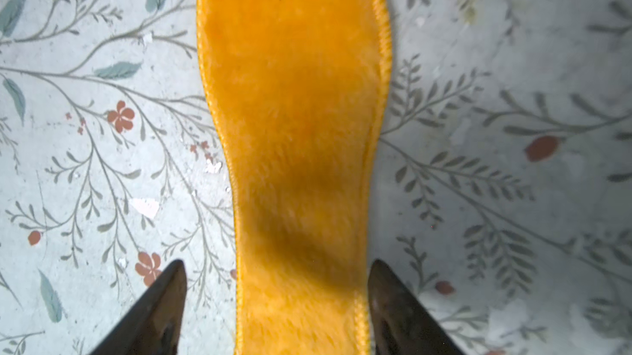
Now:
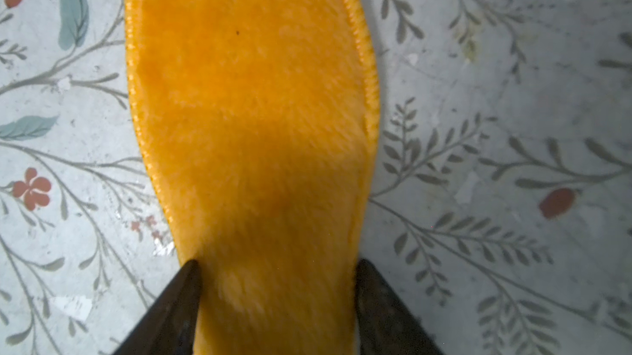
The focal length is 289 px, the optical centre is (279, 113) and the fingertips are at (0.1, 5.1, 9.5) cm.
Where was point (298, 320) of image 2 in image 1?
[320, 223]
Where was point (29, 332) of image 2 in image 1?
[113, 224]
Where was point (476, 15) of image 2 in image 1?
out of view
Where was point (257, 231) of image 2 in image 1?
[291, 152]
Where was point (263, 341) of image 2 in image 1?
[292, 239]
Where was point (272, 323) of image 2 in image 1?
[300, 226]
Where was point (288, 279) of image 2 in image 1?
[313, 190]
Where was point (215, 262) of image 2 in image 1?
[258, 176]
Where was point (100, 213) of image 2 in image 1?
[168, 137]
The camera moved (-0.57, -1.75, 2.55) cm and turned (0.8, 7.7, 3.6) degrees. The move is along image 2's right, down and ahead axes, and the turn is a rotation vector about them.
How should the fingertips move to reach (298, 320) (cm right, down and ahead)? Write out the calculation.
Match in image 1: (320, 223)
Lens distortion: small
Corrected for the turn = (320, 223) rotated by (-0.8, -7.7, -3.6) degrees = (288, 225)
Parallax in y = 225 - 320 = -95 px
Pixels from centre = 225 - 113 = 112 px
Depth = (focal length * move down - pixels from centre * move ahead) / parallax = (289 * (-1.75) - 112 * 2.55) / (-95) = (-505.75 - 285.6) / (-95) = -791.35 / (-95) = 8.3 cm
Right of the camera: about 0.5 cm
Down from the camera: about 5.6 cm
Offset = (right, down, depth) - fingertips = (0.5, 5.6, 8.3) - (0.1, 5.1, 9.5) = (0.4, 0.5, -1.2) cm
Between the fingers? yes
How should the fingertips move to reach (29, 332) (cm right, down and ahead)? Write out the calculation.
Match in image 1: (113, 224)
Lens distortion: small
Corrected for the turn = (113, 224) rotated by (-0.8, -7.7, -3.6) degrees = (64, 252)
Parallax in y = 252 - 332 = -80 px
Pixels from centre = 252 - 113 = 139 px
Depth = (focal length * move down - pixels from centre * move ahead) / parallax = (289 * (-1.75) - 139 * 2.55) / (-80) = (-505.75 - 354.45) / (-80) = -860.2 / (-80) = 10.8 cm
Right of the camera: about -9.4 cm
Down from the camera: about 7.7 cm
Offset = (right, down, depth) - fingertips = (-9.4, 7.7, 10.8) - (0.1, 5.1, 9.5) = (-9.5, 2.6, 1.3) cm
Between the fingers? no
